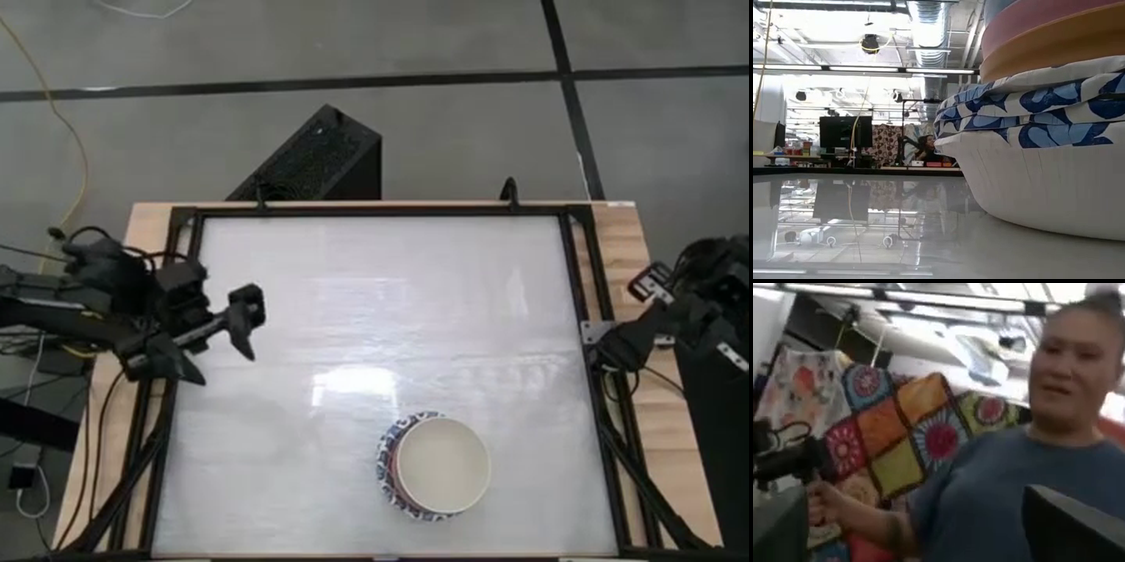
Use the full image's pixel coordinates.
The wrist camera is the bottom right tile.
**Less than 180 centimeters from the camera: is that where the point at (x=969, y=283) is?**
no

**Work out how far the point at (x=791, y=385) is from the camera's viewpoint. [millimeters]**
1077 millimeters

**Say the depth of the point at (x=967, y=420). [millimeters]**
912 millimeters

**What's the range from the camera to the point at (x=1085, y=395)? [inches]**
25.2 inches

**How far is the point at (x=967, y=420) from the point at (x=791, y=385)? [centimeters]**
50.3 centimeters

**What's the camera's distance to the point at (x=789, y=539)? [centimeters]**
8.5 centimeters

